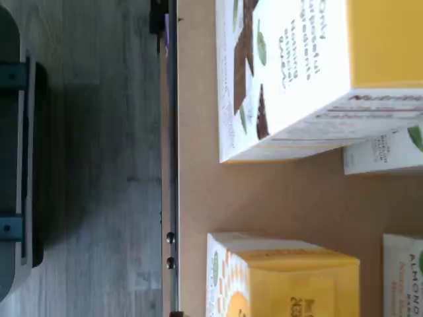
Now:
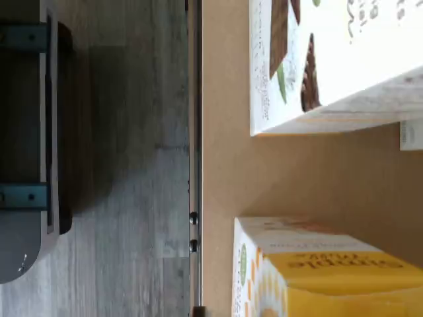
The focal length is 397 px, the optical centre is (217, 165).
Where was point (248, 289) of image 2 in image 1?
[220, 286]
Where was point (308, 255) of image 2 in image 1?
[266, 251]
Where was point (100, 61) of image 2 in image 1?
[74, 98]
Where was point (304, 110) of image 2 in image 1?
[259, 139]
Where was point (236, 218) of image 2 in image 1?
[209, 234]
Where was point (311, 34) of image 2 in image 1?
[261, 84]
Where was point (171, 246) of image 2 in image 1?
[143, 278]
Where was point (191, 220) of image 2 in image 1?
[168, 240]
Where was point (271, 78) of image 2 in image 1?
[235, 114]
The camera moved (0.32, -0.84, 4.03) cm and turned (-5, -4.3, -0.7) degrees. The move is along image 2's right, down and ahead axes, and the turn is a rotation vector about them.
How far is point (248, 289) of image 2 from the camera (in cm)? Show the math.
Match in image 1: (220, 286)
Lens distortion: small
With the camera's turn undone = (220, 286) rotated by (5, 4.3, 0.7) degrees = (248, 250)
Parallax in y = 250 - 289 = -39 px
Pixels from centre = 250 - 165 = 85 px
Depth = (focal length * move down - pixels from centre * move ahead) / parallax = (397 * (-0.84) - 85 * 4.03) / (-39) = (-333.48 - 342.55) / (-39) = -676.03 / (-39) = 17.3 cm
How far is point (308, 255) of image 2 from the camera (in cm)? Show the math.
Match in image 1: (266, 251)
Lens distortion: small
With the camera's turn undone = (266, 251) rotated by (5, 4.3, 0.7) degrees = (295, 217)
Parallax in y = 217 - 255 = -38 px
Pixels from centre = 217 - 165 = 52 px
Depth = (focal length * move down - pixels from centre * move ahead) / parallax = (397 * (-0.84) - 52 * 4.03) / (-38) = (-333.48 - 209.56) / (-38) = -543.04 / (-38) = 14.3 cm
